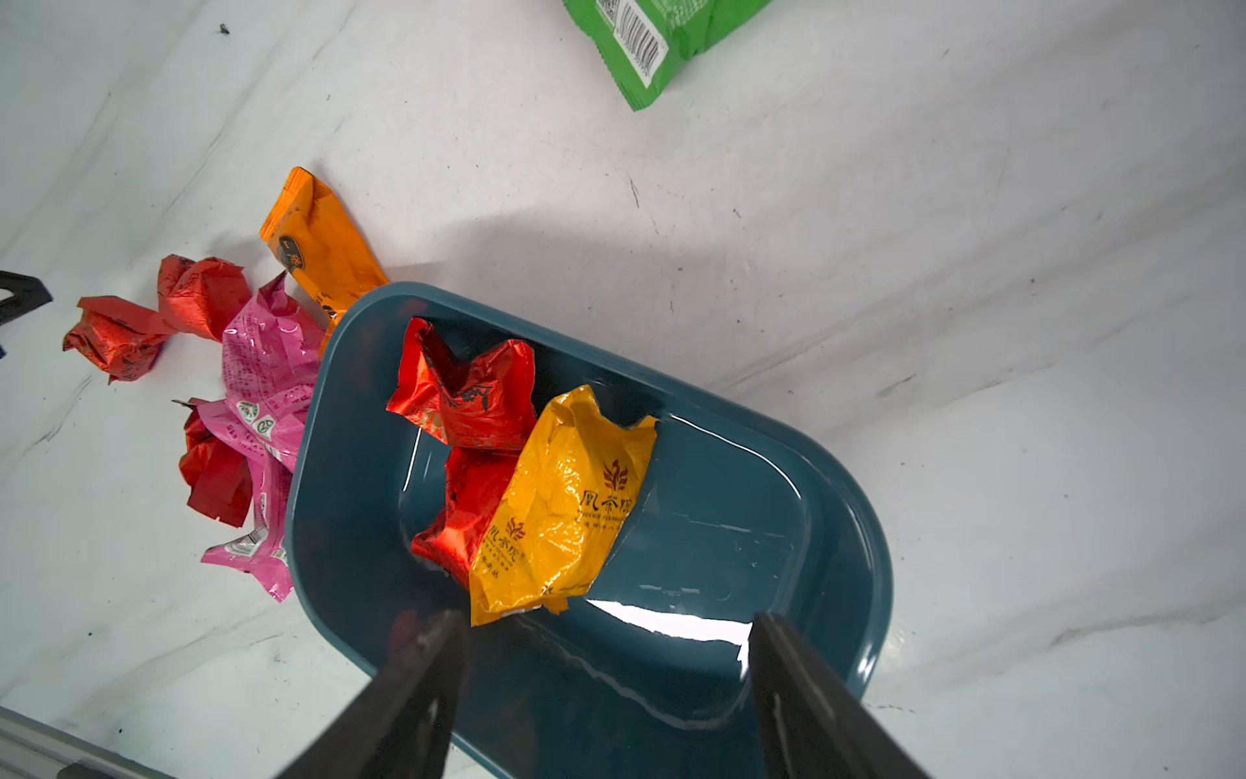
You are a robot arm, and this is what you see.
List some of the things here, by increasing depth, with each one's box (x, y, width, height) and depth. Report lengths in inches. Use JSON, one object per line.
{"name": "yellow snack packet", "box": [469, 385, 188, 241], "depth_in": 6.8}
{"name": "red candy wrapper", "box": [387, 318, 148, 133], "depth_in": 7.9}
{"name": "dark teal plastic bin", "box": [286, 283, 606, 496], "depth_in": 7.9}
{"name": "red candy wrapper", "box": [411, 448, 108, 141], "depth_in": 8.5}
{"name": "orange snack packet", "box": [260, 167, 129, 187], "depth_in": 10.2}
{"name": "pink snack packet", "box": [222, 271, 102, 201], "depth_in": 10.2}
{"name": "pink snack packet", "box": [198, 400, 95, 202], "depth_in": 10.4}
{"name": "red candy wrapper", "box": [157, 254, 93, 88], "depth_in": 10.8}
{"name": "red candy wrapper", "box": [179, 399, 73, 129], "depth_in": 10.9}
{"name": "red candy wrapper", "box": [62, 296, 113, 87], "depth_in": 12.1}

